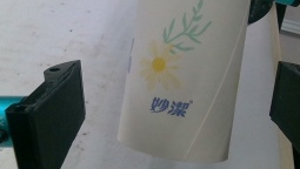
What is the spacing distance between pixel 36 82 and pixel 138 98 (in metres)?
0.14

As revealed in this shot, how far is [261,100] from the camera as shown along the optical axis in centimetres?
21.5

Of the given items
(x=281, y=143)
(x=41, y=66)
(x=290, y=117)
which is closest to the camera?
(x=290, y=117)

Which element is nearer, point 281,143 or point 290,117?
point 290,117

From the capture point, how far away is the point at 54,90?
0.08m

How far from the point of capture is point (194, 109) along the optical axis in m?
0.10

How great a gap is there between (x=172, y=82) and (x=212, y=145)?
1.21 inches

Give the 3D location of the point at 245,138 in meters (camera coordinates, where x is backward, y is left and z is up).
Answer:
(-0.195, -0.073, -0.042)

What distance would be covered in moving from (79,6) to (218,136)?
0.744 feet

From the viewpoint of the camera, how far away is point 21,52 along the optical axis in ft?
0.77

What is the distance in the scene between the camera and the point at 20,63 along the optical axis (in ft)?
0.75

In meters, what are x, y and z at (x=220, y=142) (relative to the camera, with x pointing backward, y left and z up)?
(-0.106, -0.029, -0.024)

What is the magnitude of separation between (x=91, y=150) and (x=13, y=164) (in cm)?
5.2

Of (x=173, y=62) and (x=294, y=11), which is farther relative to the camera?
(x=294, y=11)

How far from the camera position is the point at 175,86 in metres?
0.10

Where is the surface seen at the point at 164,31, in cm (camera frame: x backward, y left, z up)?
(-10.0, -0.6, 2.1)

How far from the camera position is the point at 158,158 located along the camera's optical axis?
18.4cm

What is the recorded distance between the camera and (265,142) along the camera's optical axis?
0.19 metres

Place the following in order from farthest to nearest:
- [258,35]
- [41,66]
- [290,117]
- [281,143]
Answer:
1. [258,35]
2. [41,66]
3. [281,143]
4. [290,117]

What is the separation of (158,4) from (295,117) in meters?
0.07

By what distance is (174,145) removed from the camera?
101 millimetres

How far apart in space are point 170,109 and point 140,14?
1.69 inches
